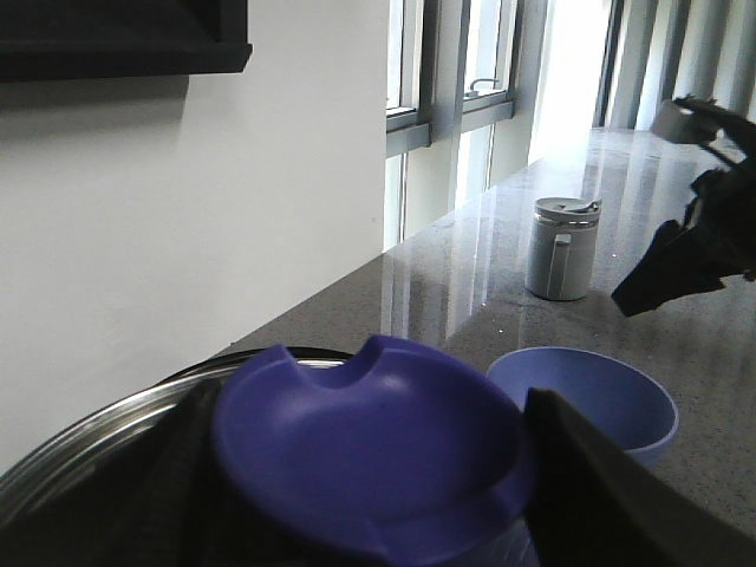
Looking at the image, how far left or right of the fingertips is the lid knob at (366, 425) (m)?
0.002m to the left.

